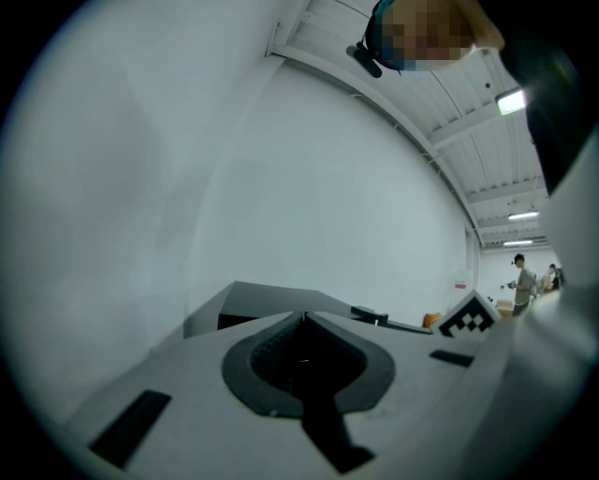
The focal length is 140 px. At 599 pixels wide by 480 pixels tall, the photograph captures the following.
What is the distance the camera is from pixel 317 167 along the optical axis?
70.4 centimetres

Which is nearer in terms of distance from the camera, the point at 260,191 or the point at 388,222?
the point at 260,191

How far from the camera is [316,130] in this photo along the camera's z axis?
0.73 m

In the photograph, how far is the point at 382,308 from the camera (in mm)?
791

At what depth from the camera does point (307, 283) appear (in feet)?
2.06

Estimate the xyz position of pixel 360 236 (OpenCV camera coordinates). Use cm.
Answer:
(33.8, -1.7, 76.6)

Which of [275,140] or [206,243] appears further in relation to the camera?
[275,140]

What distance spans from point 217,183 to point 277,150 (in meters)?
0.33

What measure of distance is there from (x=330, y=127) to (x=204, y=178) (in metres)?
0.82

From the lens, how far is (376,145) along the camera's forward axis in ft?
3.06

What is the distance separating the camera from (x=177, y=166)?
42.9 centimetres

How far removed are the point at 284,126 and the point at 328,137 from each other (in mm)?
275

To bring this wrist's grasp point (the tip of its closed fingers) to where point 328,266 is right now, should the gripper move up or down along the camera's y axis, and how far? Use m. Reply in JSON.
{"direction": "down", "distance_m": 0.079}

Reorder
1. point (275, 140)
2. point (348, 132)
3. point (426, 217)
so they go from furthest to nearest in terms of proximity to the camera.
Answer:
point (426, 217), point (348, 132), point (275, 140)

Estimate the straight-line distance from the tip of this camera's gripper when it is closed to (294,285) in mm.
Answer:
516

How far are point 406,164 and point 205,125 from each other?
1.59 m

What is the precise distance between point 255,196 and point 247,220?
113mm

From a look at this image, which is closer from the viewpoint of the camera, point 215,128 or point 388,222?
point 215,128

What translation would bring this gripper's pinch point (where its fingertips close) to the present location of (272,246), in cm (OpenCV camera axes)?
(-12.7, -2.6, 47.6)

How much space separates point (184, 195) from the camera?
45.1cm

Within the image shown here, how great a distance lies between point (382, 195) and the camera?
0.88 meters

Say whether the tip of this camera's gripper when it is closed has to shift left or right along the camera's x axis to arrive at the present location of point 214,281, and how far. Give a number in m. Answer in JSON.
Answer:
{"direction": "left", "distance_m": 0.339}

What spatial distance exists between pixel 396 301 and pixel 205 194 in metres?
1.28

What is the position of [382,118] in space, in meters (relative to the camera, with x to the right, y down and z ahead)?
(0.826, -1.235, 1.058)

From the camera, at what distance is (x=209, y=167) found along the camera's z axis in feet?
1.63

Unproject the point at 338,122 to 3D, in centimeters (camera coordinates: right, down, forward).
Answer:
(26.1, -82.7, 81.0)

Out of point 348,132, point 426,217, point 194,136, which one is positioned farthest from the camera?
point 426,217
